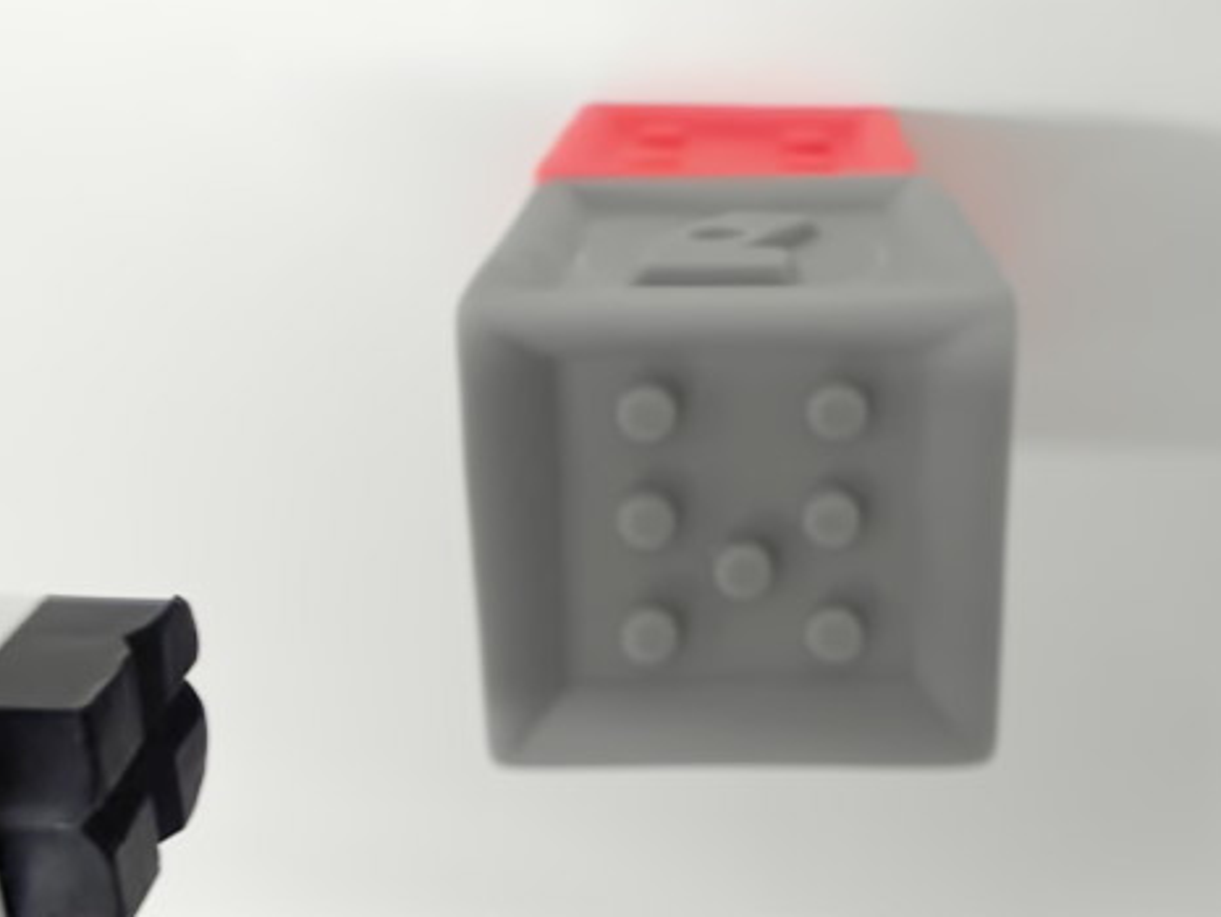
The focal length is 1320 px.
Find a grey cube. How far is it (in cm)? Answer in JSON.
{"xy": [737, 386], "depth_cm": 13.3}
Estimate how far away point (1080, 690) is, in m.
0.26
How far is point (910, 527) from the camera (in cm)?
13.8
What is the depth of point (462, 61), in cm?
22.8
